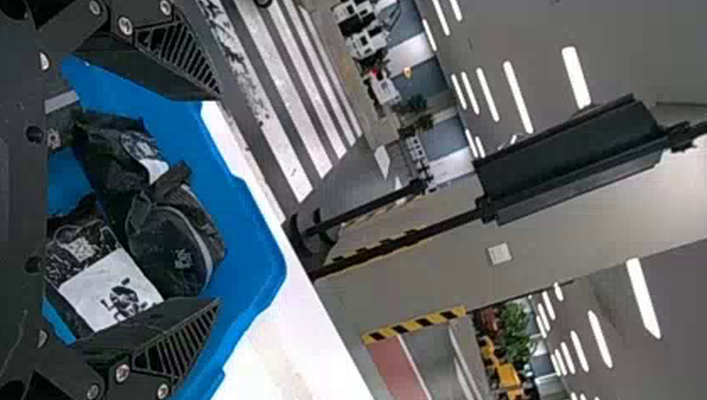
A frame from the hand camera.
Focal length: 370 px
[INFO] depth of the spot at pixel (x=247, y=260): 15 in
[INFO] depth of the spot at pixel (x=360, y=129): 252 in
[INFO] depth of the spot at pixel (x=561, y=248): 92 in
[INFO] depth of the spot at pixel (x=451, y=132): 395 in
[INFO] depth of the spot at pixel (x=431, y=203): 113 in
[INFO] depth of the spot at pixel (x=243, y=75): 102 in
